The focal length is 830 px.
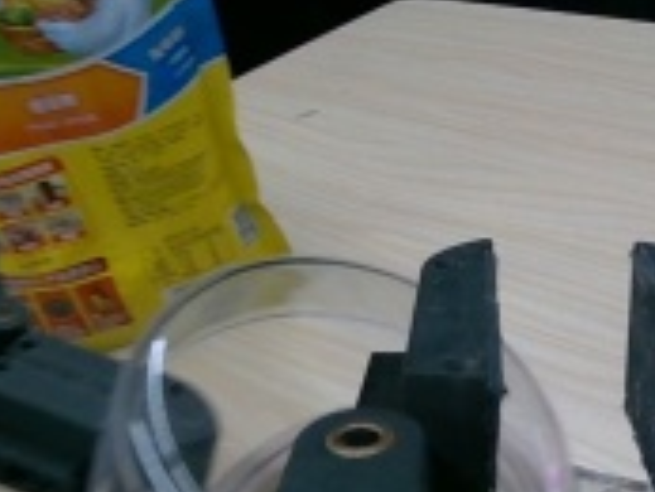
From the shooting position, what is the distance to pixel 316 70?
0.639 metres

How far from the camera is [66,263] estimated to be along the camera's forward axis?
14.62 inches

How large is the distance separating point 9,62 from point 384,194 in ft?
0.642

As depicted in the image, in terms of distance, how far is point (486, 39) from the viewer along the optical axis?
2.010 feet

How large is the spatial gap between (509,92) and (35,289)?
12.08 inches

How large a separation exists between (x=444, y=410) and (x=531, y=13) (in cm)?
61.7

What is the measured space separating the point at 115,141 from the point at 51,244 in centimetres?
5.3

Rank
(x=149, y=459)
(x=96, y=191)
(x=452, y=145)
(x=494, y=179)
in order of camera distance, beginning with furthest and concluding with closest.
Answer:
(x=452, y=145), (x=494, y=179), (x=96, y=191), (x=149, y=459)

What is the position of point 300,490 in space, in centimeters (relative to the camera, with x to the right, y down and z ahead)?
(-0.2, 1.9, 6.4)

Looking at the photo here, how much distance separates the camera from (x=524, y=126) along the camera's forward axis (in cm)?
48.3

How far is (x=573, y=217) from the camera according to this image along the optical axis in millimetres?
391

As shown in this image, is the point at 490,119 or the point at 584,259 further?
the point at 490,119

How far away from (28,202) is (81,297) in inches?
1.84

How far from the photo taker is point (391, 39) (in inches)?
25.86

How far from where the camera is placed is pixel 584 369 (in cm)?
30.5

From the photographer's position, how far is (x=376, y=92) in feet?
1.893

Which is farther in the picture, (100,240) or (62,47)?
(100,240)

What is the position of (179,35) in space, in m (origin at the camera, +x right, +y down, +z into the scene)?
(-0.055, -0.082, 0.342)

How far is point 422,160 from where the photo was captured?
477 mm

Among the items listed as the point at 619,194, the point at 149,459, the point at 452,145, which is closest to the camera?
the point at 149,459

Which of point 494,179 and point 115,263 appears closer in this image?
point 115,263

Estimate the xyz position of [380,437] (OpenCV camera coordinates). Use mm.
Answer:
(5, 16, 70)

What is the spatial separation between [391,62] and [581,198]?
0.253m
